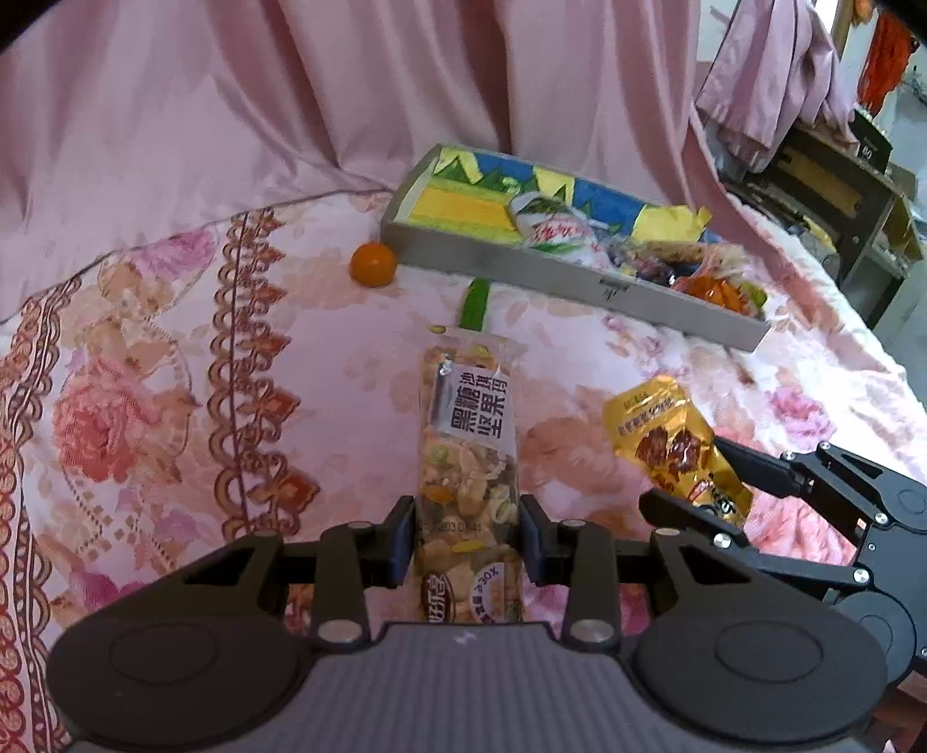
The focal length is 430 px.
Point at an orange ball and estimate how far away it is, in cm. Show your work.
Position in the image: (374, 264)
Opposite edges: (349, 259), (396, 271)
Span in pixels = sqrt((396 - 349)^2 + (271 - 259)^2) = 49 px
Real span: about 3.4 cm
Distance from the camera = focal length * real span / span in pixels = 430 * 3.4 / 49 = 29.8 cm
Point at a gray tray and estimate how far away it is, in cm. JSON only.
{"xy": [580, 277], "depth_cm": 30.9}
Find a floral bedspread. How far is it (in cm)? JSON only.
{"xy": [144, 359], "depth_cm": 20.2}
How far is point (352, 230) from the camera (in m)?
0.33
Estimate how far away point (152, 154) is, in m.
0.29
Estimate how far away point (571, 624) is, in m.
0.06
